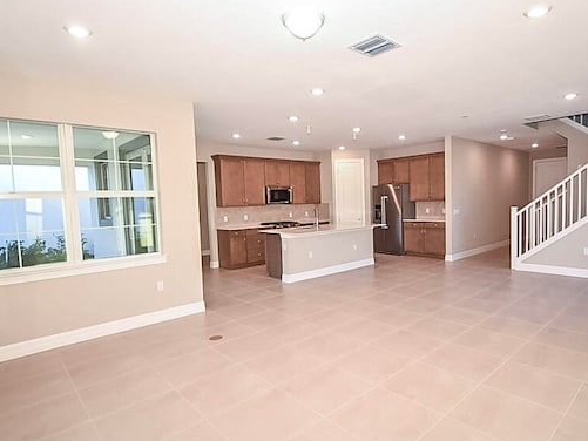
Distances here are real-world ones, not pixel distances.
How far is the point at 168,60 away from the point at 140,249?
2213 millimetres

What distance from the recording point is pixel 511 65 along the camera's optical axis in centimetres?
343

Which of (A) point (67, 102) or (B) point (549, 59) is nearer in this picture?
(B) point (549, 59)

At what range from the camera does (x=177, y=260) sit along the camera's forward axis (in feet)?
15.0

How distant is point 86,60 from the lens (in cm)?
331

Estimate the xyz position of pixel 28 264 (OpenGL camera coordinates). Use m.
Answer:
(-2.61, -0.44, -3.79)

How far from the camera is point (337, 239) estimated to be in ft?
22.6

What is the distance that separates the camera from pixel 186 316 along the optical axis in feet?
15.1

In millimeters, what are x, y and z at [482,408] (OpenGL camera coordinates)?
(1245, -1240, -2256)

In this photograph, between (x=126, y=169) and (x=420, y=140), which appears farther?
(x=420, y=140)

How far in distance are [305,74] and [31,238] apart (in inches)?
126

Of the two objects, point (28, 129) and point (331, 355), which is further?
point (28, 129)

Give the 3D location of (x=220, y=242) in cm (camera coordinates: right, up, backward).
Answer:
(-158, -48, -800)

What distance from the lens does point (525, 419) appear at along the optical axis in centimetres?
212

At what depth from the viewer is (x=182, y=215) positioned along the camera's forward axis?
15.1ft

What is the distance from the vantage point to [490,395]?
240 cm

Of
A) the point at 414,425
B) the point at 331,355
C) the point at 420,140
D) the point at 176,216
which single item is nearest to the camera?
the point at 414,425

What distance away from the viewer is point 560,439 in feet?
6.29

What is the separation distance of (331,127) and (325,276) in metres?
2.66

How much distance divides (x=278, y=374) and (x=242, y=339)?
35.5 inches

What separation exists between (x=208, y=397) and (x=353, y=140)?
619 centimetres

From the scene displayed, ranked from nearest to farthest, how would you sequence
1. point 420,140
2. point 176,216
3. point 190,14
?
point 190,14 < point 176,216 < point 420,140

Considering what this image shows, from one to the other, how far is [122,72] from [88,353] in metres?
2.70
